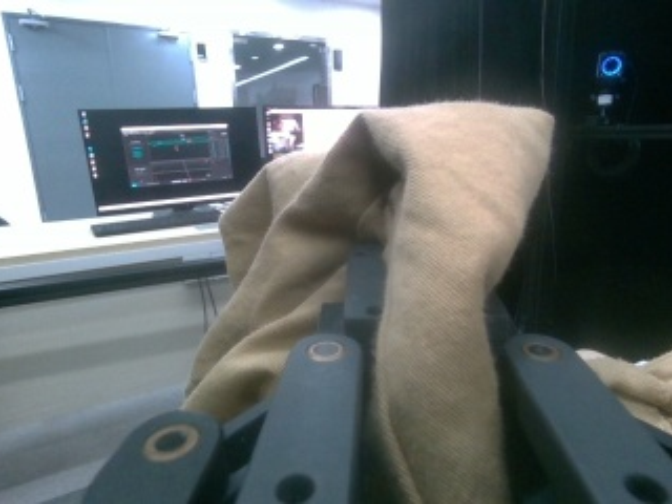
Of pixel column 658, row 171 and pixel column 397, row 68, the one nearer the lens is pixel column 658, row 171.
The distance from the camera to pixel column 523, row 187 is 0.3 feet.
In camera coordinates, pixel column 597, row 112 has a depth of 4.7 feet.
